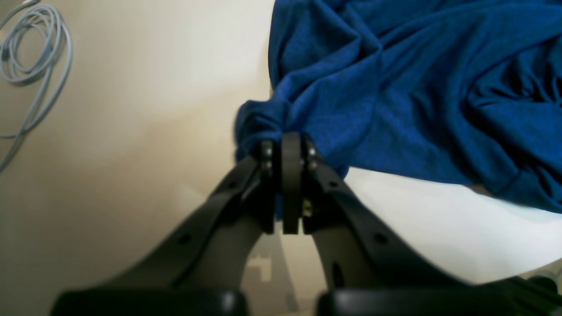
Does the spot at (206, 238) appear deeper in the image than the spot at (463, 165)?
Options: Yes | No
No
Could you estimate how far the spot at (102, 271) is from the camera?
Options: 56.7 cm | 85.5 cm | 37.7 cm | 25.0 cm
25.0 cm
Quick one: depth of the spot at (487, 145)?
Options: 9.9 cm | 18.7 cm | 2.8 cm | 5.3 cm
18.7 cm
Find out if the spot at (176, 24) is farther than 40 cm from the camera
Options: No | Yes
No
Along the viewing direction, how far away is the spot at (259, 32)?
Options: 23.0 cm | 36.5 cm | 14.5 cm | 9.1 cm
23.0 cm
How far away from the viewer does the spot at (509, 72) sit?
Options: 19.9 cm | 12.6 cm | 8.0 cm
19.9 cm
